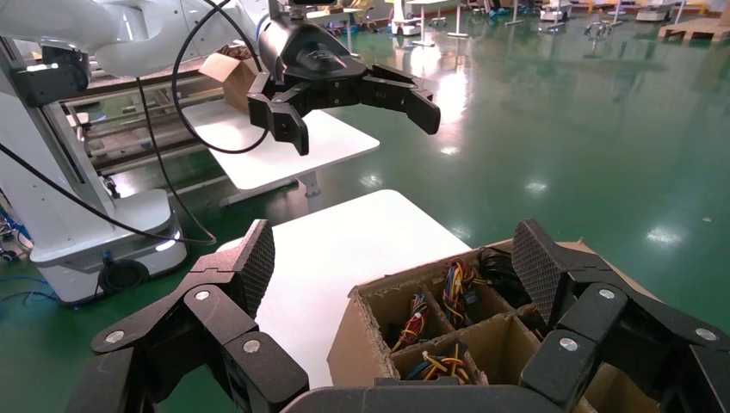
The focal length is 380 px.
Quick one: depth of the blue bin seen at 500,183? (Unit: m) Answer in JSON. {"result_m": null}
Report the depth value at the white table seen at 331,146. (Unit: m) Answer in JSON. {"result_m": 1.35}
